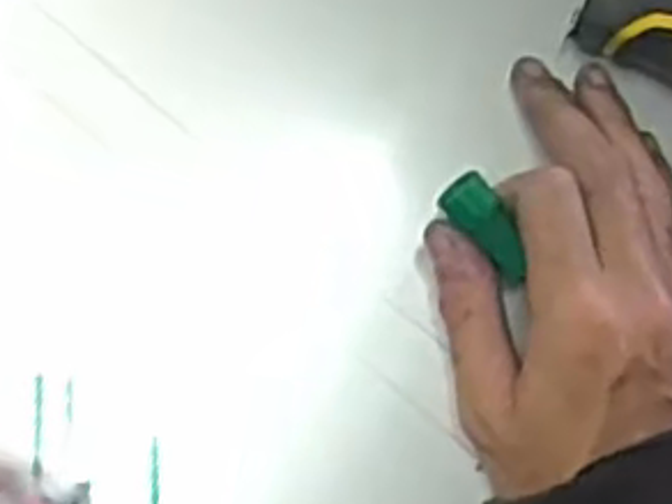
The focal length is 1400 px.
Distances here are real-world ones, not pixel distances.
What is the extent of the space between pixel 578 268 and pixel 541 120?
2.24 inches

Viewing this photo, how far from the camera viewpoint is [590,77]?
465 millimetres

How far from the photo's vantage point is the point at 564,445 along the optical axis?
409 millimetres

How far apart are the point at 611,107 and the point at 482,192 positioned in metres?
0.06

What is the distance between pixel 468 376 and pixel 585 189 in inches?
2.68

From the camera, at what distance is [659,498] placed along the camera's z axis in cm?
40.2

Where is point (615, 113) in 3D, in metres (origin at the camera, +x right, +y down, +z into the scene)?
(0.092, -0.046, 0.459)

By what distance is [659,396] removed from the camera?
1.347 feet

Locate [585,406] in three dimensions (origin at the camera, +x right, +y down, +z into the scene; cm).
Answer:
(7.4, 4.5, 40.6)

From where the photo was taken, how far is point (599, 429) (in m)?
0.41

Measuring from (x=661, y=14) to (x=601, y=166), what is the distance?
5.6cm

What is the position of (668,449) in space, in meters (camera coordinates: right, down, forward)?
(0.099, 0.059, 0.409)

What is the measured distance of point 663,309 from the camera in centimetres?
41.4

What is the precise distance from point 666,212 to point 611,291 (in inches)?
1.63

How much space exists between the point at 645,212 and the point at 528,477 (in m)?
0.09

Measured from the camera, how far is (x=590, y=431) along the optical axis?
40.7 cm

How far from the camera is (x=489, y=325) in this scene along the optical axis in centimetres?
42.9

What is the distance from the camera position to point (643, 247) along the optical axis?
1.394ft
